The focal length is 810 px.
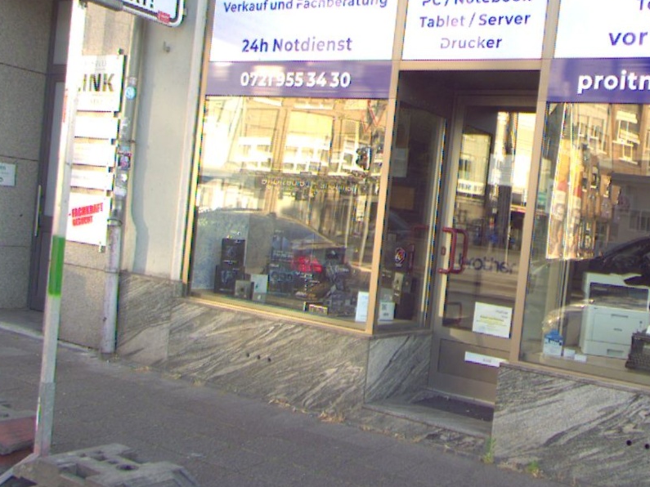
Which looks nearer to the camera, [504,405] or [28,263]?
[504,405]

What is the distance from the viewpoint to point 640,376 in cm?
442

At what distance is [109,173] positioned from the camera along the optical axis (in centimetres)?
690

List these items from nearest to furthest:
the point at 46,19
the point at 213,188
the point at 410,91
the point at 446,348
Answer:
the point at 410,91, the point at 446,348, the point at 213,188, the point at 46,19

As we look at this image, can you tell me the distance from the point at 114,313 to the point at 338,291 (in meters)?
1.83

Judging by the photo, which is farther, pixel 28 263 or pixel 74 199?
pixel 28 263

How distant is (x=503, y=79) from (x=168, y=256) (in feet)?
9.61

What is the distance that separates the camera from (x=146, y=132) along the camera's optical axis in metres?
6.78

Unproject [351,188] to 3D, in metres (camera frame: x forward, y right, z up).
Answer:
(8.45, 0.29, 0.55)

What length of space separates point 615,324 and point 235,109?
3.48 metres

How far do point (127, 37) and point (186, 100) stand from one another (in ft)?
2.86

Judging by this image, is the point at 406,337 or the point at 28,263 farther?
the point at 28,263

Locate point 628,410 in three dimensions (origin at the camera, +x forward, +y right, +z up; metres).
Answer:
(4.31, 1.69, -0.89)

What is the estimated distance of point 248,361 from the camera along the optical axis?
5959mm

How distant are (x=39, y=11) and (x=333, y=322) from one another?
4.95m

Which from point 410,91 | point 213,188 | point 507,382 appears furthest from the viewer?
point 213,188

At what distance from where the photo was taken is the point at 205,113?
6.40m

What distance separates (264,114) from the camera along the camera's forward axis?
24.7 feet

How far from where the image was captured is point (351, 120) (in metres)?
8.05

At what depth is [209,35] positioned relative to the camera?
6.40 metres

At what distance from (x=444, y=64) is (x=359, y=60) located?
0.70 meters

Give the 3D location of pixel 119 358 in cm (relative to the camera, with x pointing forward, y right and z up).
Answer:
(675, -164, -90)

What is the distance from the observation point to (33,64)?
8607 millimetres
